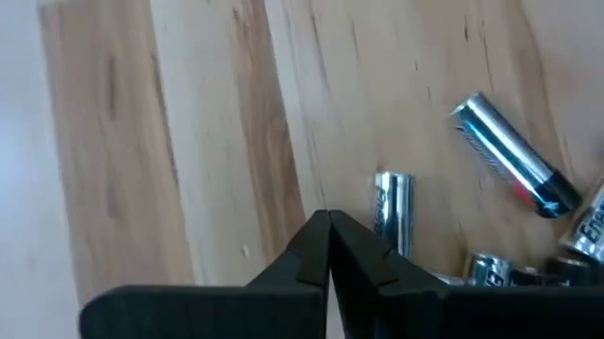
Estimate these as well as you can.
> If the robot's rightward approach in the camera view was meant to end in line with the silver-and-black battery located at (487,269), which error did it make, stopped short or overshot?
Stopped short.
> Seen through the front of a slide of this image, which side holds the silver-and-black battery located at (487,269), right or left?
Right.
